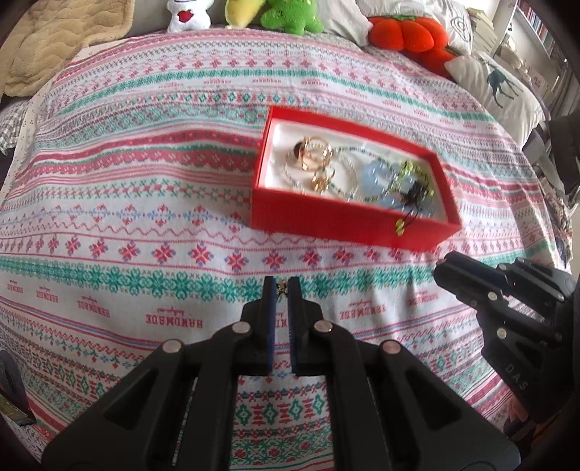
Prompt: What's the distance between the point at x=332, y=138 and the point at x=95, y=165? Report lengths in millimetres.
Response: 243 millimetres.

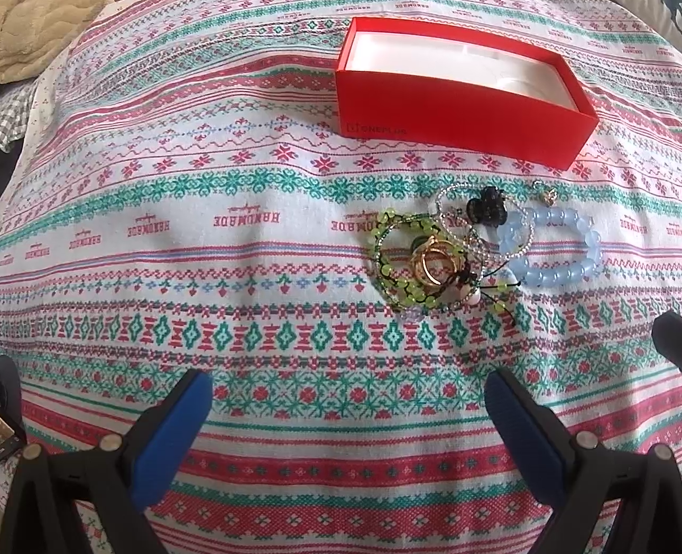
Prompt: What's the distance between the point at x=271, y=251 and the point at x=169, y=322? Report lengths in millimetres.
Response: 71 millimetres.

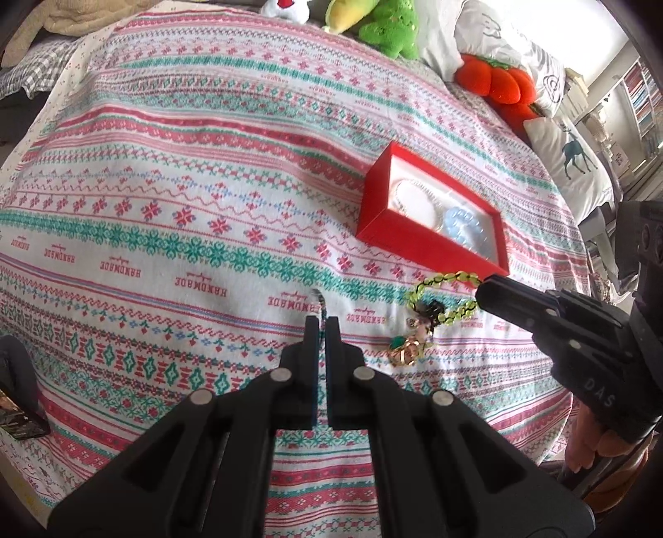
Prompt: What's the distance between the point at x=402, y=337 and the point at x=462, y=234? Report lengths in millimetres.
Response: 128 millimetres.

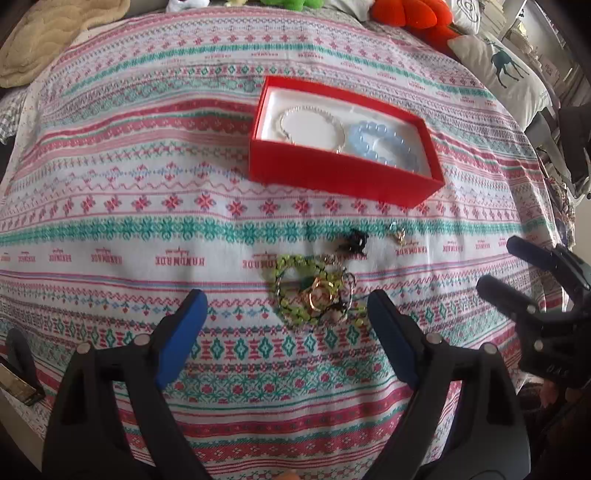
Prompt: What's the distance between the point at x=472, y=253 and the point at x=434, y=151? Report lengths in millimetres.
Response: 142 millimetres.

